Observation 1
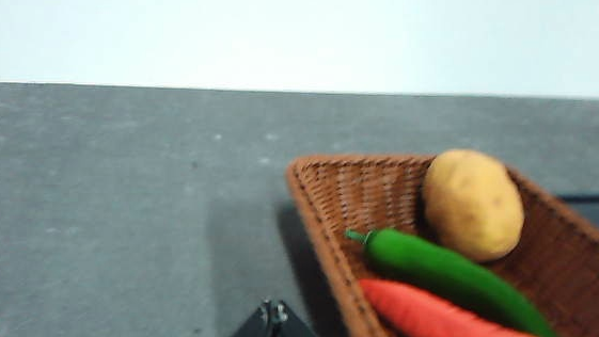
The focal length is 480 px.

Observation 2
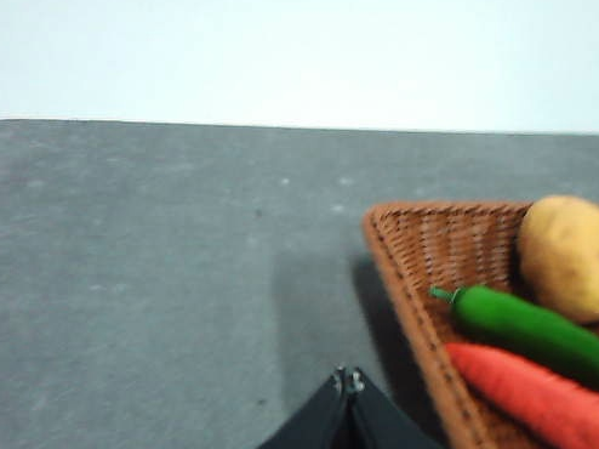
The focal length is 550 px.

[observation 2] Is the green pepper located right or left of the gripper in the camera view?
right
